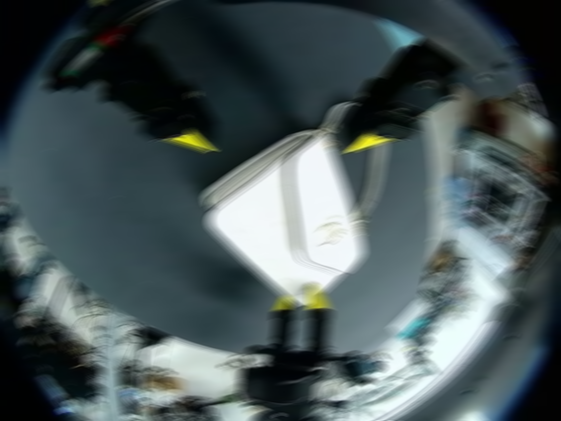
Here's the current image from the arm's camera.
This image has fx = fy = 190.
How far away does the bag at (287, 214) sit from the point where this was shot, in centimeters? It's about 17.8 centimeters away.
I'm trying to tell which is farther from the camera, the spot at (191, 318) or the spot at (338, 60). The spot at (191, 318) lies farther out.
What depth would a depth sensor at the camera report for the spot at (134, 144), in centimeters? The camera is 14.5 centimeters from the spot at (134, 144).
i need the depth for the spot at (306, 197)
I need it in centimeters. Looks like 17.6 centimeters.
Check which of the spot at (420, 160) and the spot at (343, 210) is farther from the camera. It would be the spot at (420, 160).
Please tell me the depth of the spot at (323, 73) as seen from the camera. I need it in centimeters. Depth: 17.8 centimeters.
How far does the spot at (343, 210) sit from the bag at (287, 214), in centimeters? It's about 7.4 centimeters.
